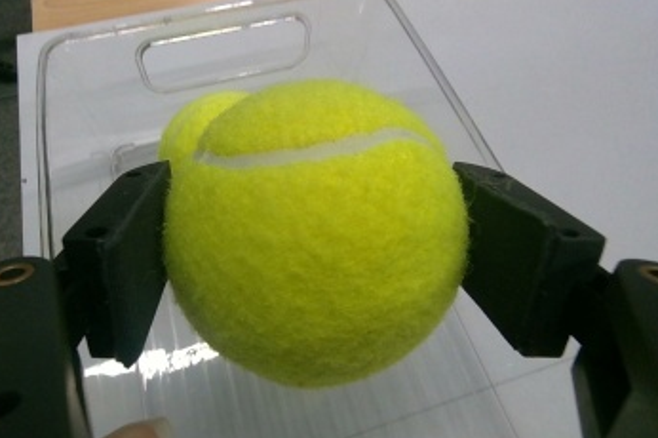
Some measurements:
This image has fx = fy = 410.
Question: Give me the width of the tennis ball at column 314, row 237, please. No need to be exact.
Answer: roughly 7 centimetres

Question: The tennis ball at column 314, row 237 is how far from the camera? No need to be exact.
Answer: roughly 8 centimetres

